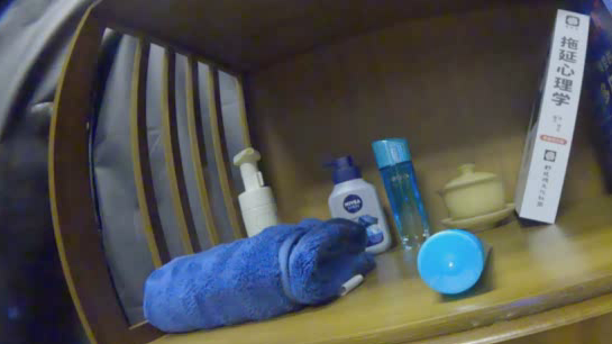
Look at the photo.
[request] In terms of distance from the camera, does the blue cap seen at 451,264 exceed the white pump bottle seen at 256,195?
[reply] nope
[request] What is the distance between the blue cap seen at 451,264 and the rolled blue towel seen at 255,277, measured point to point? (in centimetres) Digits only.
[reply] 12.4
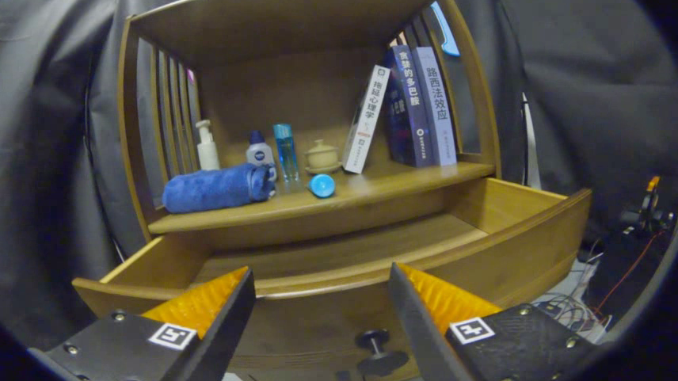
[request] In terms of distance from the camera, does the blue cap seen at 321,185 exceed the drawer seen at 364,249?
[reply] nope
[request] What is the distance between the blue cap seen at 321,185 and the rolled blue towel seen at 218,187, measured point to point? (in centimetres) Digits only.
[reply] 15.1
